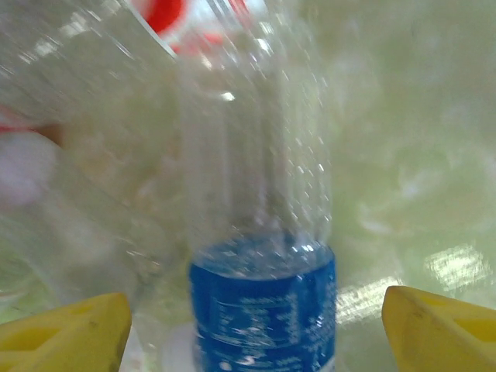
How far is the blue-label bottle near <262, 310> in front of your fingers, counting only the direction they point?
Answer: Approx. 13 millimeters.
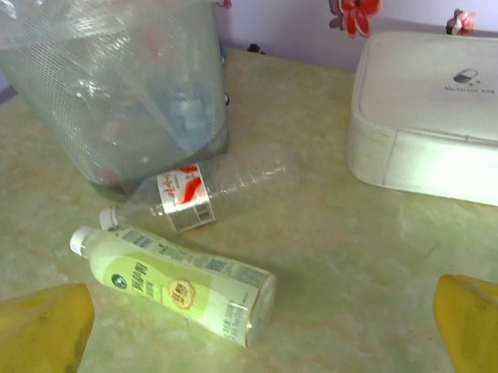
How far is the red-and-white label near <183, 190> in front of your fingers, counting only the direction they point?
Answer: Approx. 255 millimeters.
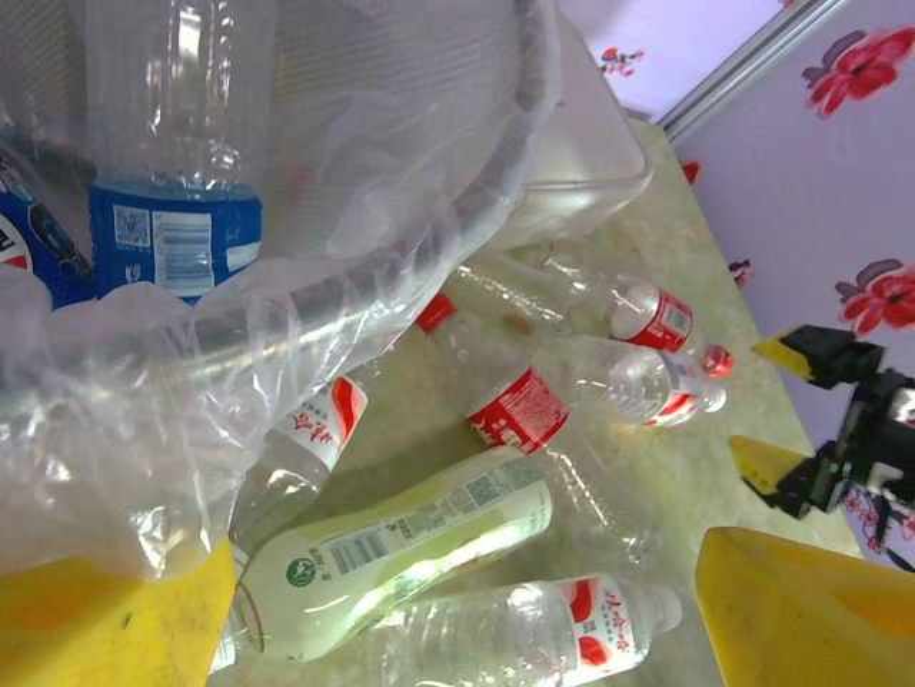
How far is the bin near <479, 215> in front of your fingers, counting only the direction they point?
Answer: Approx. 35 millimeters.
